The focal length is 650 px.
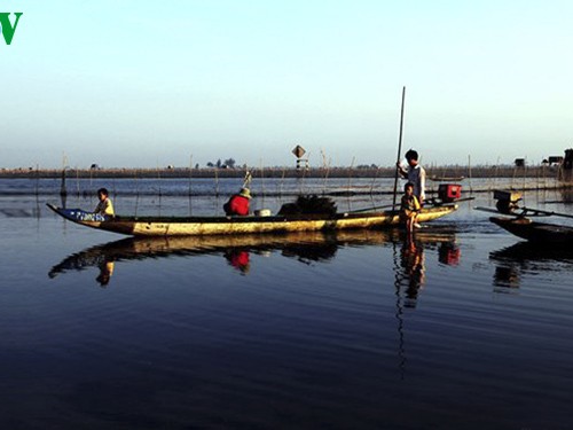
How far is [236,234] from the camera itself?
59.6 ft

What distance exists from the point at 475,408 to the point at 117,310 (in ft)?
17.0

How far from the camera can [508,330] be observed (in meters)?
7.33

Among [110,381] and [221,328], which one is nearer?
[110,381]

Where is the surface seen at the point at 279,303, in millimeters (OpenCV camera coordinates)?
(-104, 1229, 9023)

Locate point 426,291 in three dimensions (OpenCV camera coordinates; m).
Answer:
(2.10, 1.15, 9.73)

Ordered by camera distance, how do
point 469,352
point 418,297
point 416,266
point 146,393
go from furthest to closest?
point 416,266
point 418,297
point 469,352
point 146,393

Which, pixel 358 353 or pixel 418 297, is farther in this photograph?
pixel 418 297

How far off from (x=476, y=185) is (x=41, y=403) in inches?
2657

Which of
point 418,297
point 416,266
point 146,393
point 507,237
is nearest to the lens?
point 146,393

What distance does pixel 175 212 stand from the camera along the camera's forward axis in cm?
3038

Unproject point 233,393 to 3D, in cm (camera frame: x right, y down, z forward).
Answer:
(-44, 146, 529)

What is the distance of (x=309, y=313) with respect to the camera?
8.34 meters

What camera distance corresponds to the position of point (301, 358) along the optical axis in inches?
249

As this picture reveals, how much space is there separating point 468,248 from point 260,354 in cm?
1029

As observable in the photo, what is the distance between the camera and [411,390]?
535cm

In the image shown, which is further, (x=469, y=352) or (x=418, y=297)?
(x=418, y=297)

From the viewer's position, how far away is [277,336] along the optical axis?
7175 mm

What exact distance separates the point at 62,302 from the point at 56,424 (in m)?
4.68

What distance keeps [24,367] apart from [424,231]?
15767 millimetres

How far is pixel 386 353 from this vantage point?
21.1 feet

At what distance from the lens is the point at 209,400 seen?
5127 mm

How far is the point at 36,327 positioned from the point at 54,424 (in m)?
3.19
